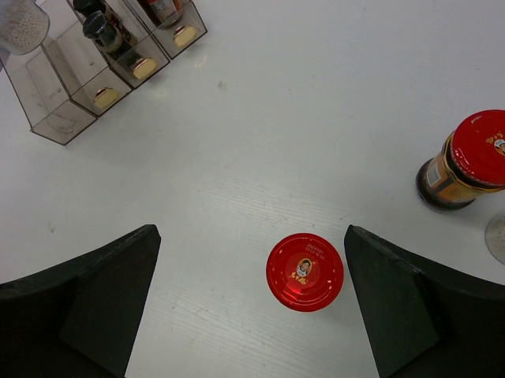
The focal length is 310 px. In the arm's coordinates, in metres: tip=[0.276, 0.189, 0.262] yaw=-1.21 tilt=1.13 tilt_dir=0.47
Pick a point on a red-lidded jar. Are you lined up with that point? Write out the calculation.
Red-lidded jar: at (304, 272)
Where the gripper would land, going straight down: (286, 249)
Error right in the picture ≈ 0.015 m
Error up in the picture ≈ -0.019 m
Picture right, in the arm's axes = (cos(yaw), sin(yaw)) = (cos(-1.21), sin(-1.21)) = (0.353, -0.936)
Picture up, in the arm's axes = (-sin(yaw), cos(yaw)) = (0.936, 0.353)
Move = error right · picture right + error up · picture up = 0.015 · (0.353, -0.936) + (-0.019) · (0.936, 0.353) = (-0.012, -0.021) m
Goal = tip + move = (0.276, 0.189) + (-0.012, -0.021) = (0.264, 0.168) m
Length of the move = √((-0.012)² + (-0.021)²) = 0.024 m
Lined up (within 0.02 m)? 0.024 ≥ 0.02, so no
